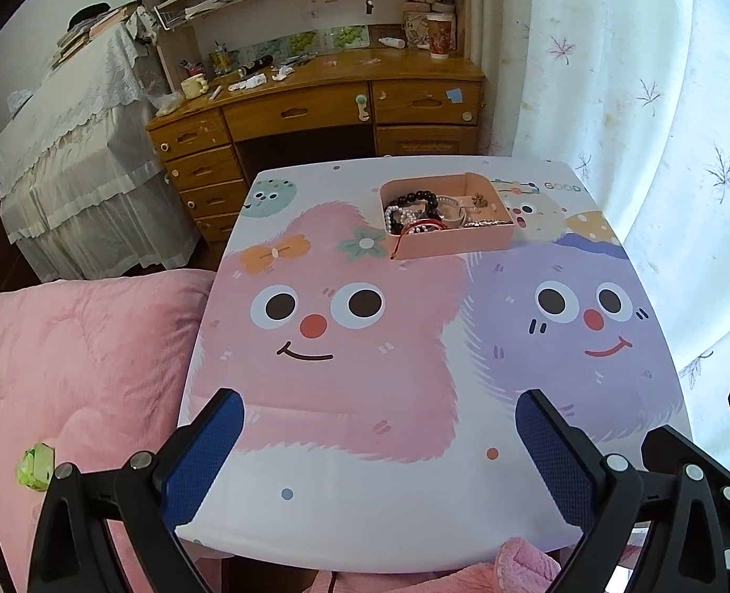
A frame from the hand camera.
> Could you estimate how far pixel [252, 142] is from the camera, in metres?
Approx. 1.073 m.
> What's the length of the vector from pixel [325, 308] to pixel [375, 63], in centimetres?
Approx. 91.0 cm.
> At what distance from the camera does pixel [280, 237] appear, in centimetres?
Approx. 49.8 cm.
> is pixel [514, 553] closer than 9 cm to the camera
No.
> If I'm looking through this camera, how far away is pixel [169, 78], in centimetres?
Approx. 92.2 cm.
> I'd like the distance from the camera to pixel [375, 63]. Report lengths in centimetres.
Approx. 86.9 cm.
